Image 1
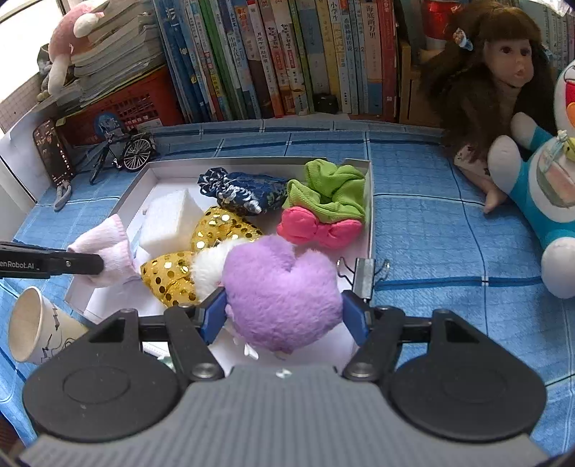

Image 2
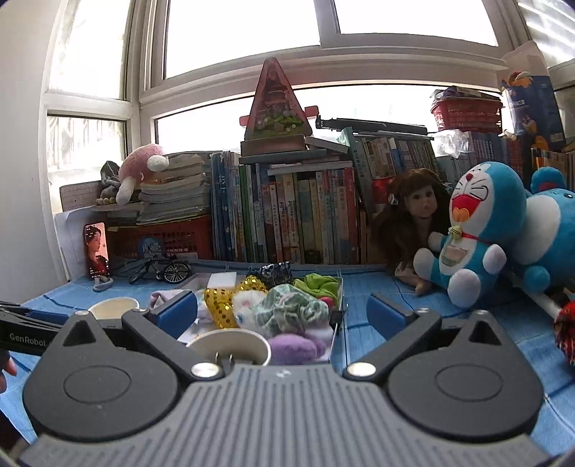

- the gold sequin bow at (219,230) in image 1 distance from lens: 230 mm.
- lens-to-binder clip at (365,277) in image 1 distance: 183 mm.
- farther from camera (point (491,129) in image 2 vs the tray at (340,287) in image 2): Point (491,129) in image 2.
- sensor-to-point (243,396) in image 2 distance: 47 mm.
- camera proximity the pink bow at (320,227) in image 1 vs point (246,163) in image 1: The pink bow at (320,227) in image 1.
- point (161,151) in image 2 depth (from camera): 679 mm.
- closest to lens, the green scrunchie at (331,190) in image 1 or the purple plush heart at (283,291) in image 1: The purple plush heart.
